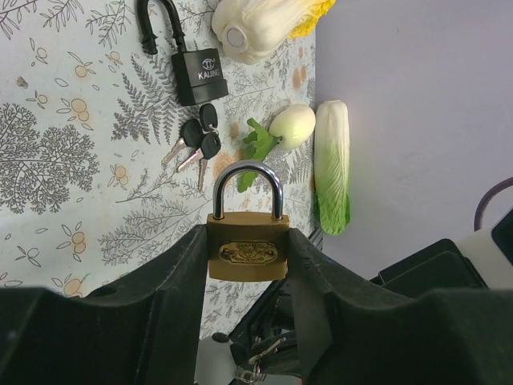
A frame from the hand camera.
Please work out how wide the brass padlock at x=246, y=241 is. Use centimeters.
3.6 centimeters

What's the length of the vector from the brass padlock at x=246, y=241 to the black padlock at x=198, y=71 (centimeters)?
21.5 centimeters

How long is the brass padlock at x=246, y=241, as best you can tell (centimeters)?
5.2 centimeters

How far back from the lens is the brass padlock at x=246, y=241 (centimeters)?
13.5 centimeters

